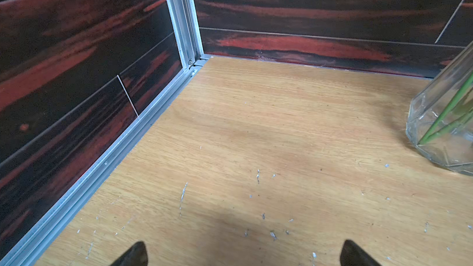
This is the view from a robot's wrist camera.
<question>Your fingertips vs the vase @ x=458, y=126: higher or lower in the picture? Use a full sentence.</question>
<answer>The fingertips are lower in the picture.</answer>
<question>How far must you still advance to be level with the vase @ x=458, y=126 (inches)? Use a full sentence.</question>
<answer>For the fingertips to be even with the vase @ x=458, y=126, the arm must advance 4.6 inches.</answer>
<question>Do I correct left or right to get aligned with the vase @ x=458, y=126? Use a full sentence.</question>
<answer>The vase @ x=458, y=126 lies to the gripper's right.</answer>
